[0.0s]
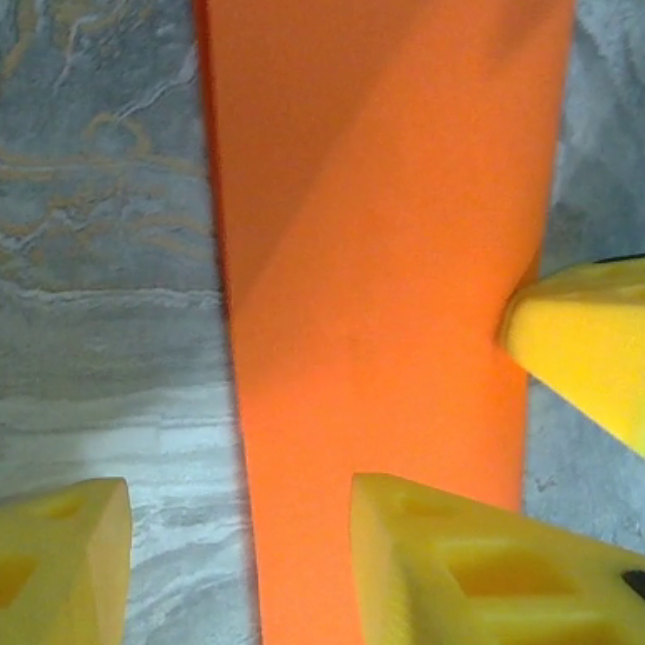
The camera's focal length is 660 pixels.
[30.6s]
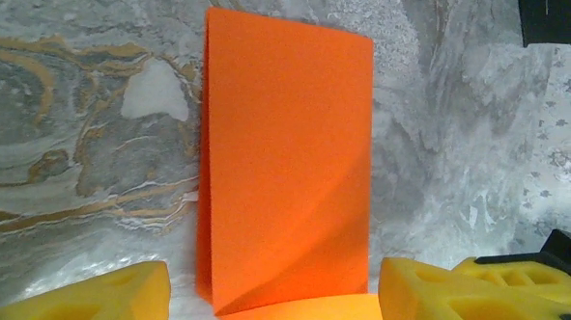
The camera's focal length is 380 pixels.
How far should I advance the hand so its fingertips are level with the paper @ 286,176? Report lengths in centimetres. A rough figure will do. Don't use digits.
Six centimetres
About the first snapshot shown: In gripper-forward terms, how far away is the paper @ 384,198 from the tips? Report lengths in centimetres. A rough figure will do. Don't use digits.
Five centimetres
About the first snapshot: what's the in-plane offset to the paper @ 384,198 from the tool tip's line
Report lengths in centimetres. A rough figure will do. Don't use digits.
Three centimetres right / three centimetres up
